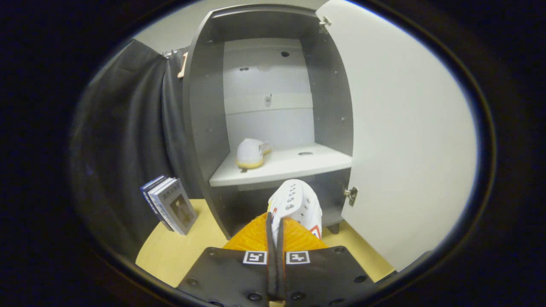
Taking the metal hinge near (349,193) as reference, does the white shoe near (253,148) lie to the right or left of it in the picture?
a. right
b. left

b

Is the white shoe too wide to be grasped by fingers that can open only to 4 inches?
a. No
b. Yes

a

